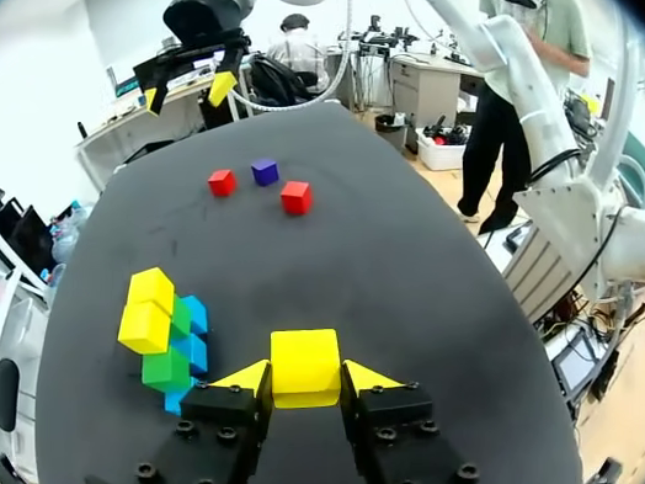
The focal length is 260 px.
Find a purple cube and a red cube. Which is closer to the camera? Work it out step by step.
Purple cube: pixel (265, 168), depth ≈ 37.0 cm
Red cube: pixel (298, 197), depth ≈ 31.7 cm
Depths: 31.7 < 37.0
Closer: red cube
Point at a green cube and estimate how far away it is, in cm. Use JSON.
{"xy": [164, 371], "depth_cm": 16.4}
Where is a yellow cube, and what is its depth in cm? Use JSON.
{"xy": [144, 328], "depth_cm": 15.5}
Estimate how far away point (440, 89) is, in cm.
136.6
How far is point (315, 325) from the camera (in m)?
0.238
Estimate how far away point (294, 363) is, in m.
0.109
